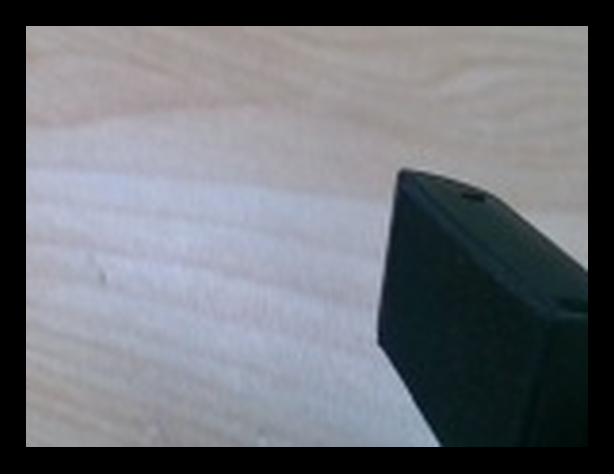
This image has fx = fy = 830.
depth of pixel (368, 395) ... 15.9 cm
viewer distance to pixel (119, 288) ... 16.9 cm
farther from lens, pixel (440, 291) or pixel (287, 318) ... pixel (287, 318)
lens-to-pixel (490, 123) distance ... 19.0 cm
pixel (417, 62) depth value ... 19.9 cm
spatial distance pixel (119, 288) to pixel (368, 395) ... 5.3 cm
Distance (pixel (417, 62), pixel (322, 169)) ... 3.7 cm
